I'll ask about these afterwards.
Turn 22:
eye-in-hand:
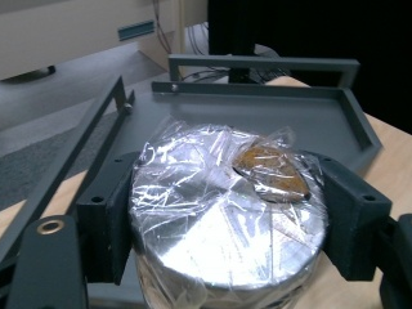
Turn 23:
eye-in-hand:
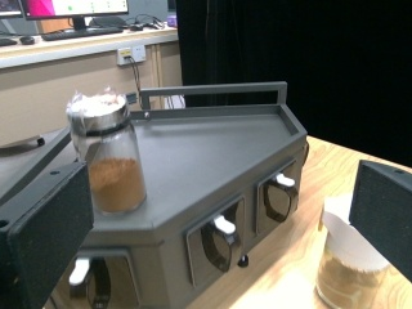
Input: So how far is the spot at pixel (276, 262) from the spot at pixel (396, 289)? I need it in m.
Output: 0.122 m.
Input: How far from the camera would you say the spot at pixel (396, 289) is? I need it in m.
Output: 0.300 m.
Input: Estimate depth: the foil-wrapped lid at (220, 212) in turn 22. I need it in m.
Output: 0.075 m.
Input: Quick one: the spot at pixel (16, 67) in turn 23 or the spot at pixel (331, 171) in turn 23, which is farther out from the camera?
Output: The spot at pixel (16, 67) in turn 23.
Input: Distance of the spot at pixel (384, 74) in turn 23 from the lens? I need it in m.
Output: 0.868 m.
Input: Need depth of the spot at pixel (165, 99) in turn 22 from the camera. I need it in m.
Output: 0.501 m.
